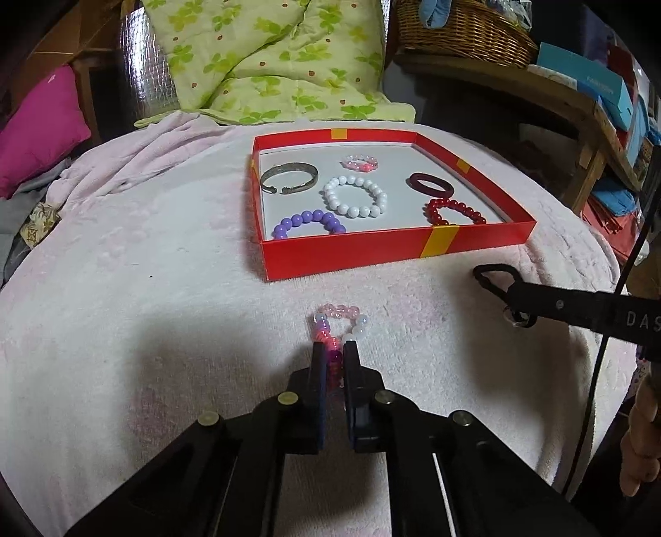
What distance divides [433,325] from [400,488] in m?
0.12

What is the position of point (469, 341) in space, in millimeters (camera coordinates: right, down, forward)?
(87, 36, 138)

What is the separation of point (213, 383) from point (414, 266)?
6.02 inches

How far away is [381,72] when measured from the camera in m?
0.67

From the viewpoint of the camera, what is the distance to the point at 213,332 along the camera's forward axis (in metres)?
0.14

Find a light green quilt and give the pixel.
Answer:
(269, 57)

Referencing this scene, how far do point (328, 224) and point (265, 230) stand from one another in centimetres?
5.0

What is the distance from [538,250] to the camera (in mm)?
199

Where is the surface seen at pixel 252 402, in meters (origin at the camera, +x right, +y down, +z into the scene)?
(-0.039, 0.060, 0.114)

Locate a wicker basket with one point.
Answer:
(462, 33)

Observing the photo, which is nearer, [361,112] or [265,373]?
[265,373]

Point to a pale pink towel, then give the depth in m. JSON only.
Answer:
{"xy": [165, 288], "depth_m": 0.163}

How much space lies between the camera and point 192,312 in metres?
0.15

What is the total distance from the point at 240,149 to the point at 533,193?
534 mm

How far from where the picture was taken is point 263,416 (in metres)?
0.07

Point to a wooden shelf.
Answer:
(570, 99)

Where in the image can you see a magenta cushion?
(39,127)

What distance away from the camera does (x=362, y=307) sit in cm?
15.4

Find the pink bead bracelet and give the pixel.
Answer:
(338,320)

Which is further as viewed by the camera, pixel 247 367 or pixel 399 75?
pixel 399 75

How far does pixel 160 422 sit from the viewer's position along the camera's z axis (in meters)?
0.10

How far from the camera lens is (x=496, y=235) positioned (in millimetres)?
187
